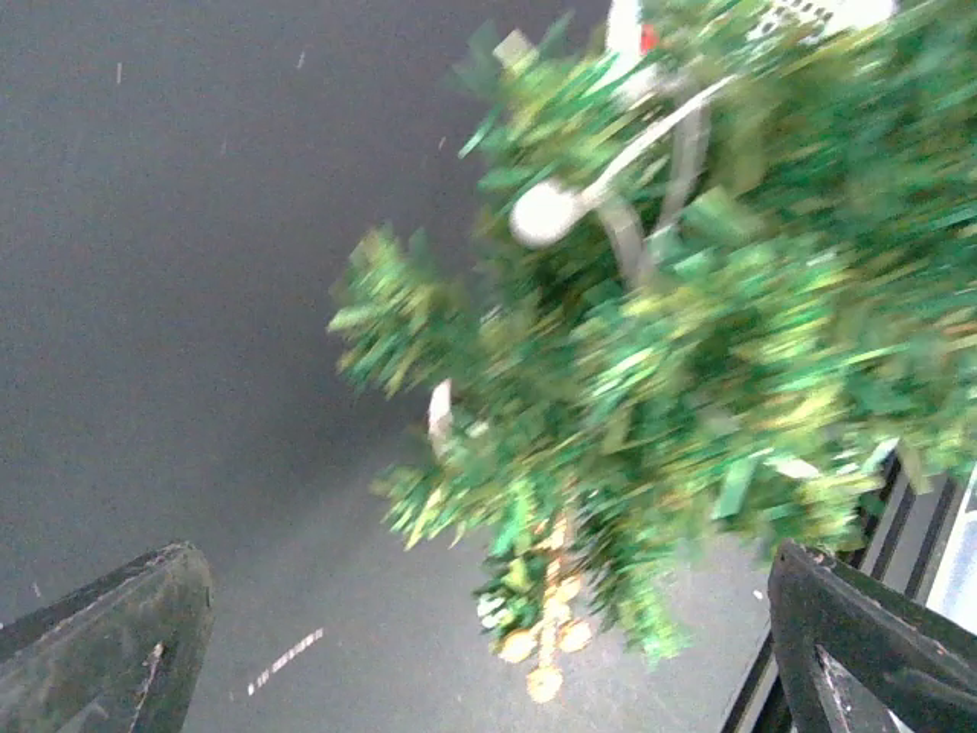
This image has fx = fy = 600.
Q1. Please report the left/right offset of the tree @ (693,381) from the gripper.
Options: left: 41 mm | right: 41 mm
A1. right: 41 mm

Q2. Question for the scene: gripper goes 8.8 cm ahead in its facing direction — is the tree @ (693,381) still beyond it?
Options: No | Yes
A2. No

